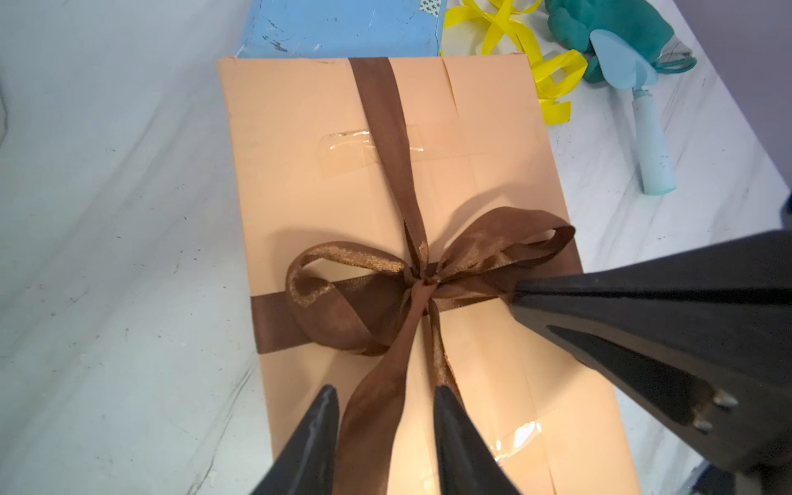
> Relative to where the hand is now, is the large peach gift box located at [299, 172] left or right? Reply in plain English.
Relative to the gripper, the large peach gift box located at [299, 172] is on the left.
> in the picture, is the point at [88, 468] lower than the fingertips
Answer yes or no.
Yes.
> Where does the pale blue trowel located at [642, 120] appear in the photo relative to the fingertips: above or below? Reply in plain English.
The pale blue trowel located at [642, 120] appears above the fingertips in the photo.
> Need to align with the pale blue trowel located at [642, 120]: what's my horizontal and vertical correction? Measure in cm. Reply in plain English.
For a straight-on approach to the pale blue trowel located at [642, 120], shift the end effector 28.1 centimetres right and 6.5 centimetres up.
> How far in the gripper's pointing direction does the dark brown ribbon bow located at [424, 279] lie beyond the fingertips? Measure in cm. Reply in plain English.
Moving straight along its axis, the tool tip reaches the level of the dark brown ribbon bow located at [424, 279] after 3.7 centimetres.
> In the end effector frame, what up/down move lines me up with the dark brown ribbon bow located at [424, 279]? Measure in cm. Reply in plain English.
The vertical component of the dark brown ribbon bow located at [424, 279]'s offset from the gripper axis, in the wrist image, is 2.2 centimetres up.
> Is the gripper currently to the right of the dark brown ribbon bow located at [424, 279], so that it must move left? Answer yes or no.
No.
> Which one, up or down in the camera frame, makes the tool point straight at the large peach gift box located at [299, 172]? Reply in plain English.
In the wrist camera frame, the gripper points at the large peach gift box located at [299, 172] by going up.
